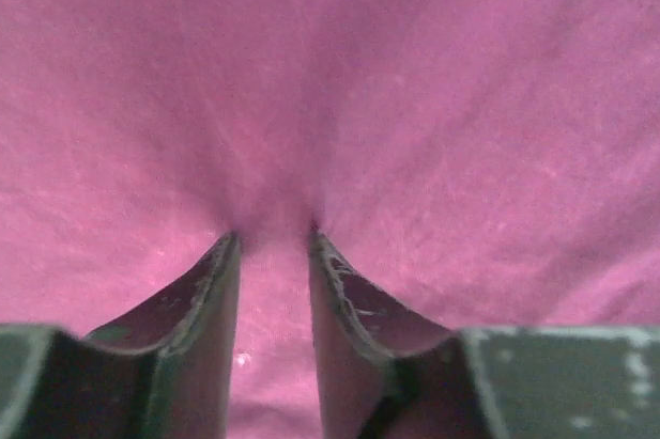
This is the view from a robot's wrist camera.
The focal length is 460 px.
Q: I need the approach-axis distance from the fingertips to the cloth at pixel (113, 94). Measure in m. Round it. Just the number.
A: 0.02
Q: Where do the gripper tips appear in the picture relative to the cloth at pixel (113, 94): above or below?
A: below
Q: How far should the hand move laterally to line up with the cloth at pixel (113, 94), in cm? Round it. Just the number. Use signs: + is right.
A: -4
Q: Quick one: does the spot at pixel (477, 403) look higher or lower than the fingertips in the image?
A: lower
